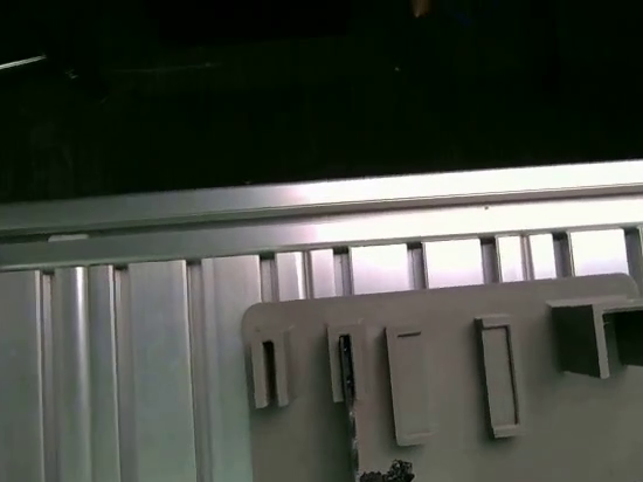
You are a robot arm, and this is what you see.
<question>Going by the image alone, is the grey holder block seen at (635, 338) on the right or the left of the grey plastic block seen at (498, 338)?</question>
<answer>right</answer>
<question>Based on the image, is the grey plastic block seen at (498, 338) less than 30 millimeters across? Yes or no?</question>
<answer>yes</answer>
